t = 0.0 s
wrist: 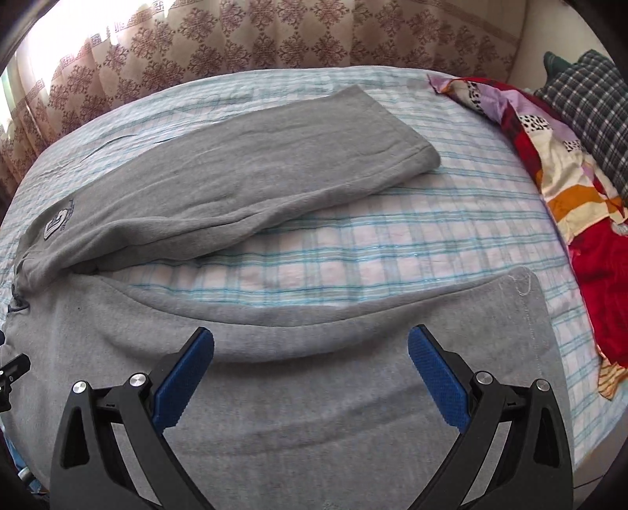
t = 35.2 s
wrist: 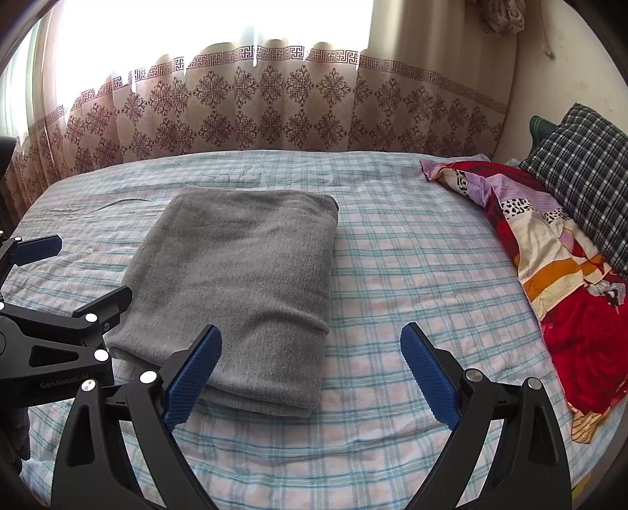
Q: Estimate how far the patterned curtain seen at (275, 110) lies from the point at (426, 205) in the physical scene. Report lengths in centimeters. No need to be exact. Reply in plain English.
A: That's roughly 62 cm.
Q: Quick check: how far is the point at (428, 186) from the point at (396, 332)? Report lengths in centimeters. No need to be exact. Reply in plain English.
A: roughly 38 cm
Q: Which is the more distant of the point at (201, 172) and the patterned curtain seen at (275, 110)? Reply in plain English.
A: The patterned curtain seen at (275, 110).
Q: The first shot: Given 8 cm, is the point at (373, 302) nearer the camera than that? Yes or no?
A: no
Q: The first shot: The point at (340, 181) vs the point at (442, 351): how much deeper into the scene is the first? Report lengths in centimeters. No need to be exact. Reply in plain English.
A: It's 15 cm deeper.
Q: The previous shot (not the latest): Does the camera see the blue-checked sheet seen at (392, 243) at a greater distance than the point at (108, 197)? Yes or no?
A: no
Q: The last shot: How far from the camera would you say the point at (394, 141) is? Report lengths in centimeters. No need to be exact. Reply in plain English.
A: I'd say 80 cm.
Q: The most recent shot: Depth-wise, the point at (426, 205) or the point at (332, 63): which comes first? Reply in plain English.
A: Going with the point at (426, 205).
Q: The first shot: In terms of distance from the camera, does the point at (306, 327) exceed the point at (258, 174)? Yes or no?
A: no
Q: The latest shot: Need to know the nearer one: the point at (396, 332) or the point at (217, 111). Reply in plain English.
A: The point at (396, 332) is nearer.
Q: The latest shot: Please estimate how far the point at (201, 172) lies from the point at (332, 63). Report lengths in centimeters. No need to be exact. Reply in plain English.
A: Close to 57 cm.
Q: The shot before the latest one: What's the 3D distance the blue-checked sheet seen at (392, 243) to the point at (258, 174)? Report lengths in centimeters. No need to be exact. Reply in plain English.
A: Straight line: 16 cm.
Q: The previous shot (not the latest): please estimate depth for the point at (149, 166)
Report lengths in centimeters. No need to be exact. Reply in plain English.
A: Roughly 28 cm.
